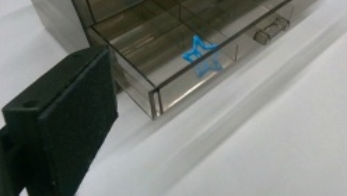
How far off is point 298,164 from whoever took this picture, in millimeters?
About 213 mm
Less than 620 mm from the camera: is that where point 182,58 is?
Yep
What's the camera depth reading for point 36,161, in millimeters?
About 73 mm
Is point 186,153 more remote from the camera than point 40,69?
Nope
Compute the depth of point 268,91 in camera coordinates. (Unit: millimeters)
About 257 mm
Along the viewing direction, how far away is point 88,183, in millimeters?
About 225 mm
What's the spatial distance between point 268,91 and point 88,183, in millimeters?
About 157 mm
